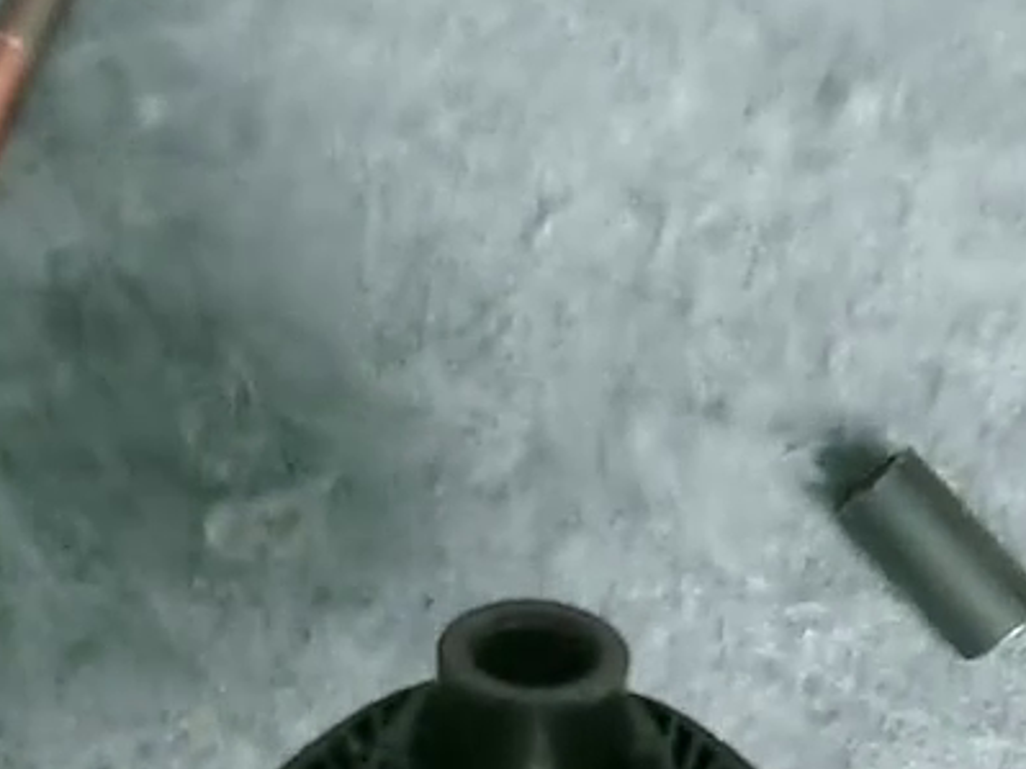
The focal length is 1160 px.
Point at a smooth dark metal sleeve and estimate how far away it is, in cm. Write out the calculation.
Position in the image: (903, 515)
Opposite edges: (867, 477), (1012, 633)
Span in pixels = √((1012 − 867)² + (633 − 477)²) = 213 px
Physical span ≈ 3.4 cm
Depth = focal length × physical span ÷ span in pixels = 1160 × 3.4 ÷ 213 = 18.5 cm
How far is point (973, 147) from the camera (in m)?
0.22
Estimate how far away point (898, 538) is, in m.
0.19
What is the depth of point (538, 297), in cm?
20.7
